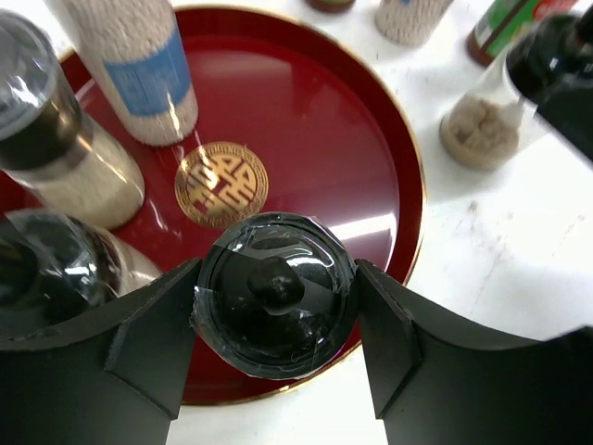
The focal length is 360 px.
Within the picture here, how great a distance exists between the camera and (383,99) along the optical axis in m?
0.291

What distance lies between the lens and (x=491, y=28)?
12.24 inches

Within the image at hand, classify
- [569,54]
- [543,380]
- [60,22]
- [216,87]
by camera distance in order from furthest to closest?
[216,87]
[569,54]
[60,22]
[543,380]

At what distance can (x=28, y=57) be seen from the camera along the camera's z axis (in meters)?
0.142

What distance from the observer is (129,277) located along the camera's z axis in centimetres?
17.1

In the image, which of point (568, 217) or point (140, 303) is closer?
point (140, 303)

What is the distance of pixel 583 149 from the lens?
12.8cm

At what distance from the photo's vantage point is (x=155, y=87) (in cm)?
21.7

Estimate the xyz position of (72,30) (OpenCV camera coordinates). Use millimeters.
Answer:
(-105, -96, 173)

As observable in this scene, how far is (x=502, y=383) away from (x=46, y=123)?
0.174 metres

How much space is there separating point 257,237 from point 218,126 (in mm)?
179

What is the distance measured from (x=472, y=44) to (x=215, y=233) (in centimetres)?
29.5

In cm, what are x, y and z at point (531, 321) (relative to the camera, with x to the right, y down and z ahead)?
(18.5, 7.1, 27.3)

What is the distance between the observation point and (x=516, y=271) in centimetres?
28.3

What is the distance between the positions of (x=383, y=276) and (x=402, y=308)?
0.095ft

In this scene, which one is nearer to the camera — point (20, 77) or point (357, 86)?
point (20, 77)

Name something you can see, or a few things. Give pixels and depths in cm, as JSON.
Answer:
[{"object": "dark-lidded jar", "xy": [275, 278], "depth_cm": 11.7}, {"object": "red tray", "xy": [315, 120], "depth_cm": 29.9}]

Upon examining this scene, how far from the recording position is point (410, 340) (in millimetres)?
79
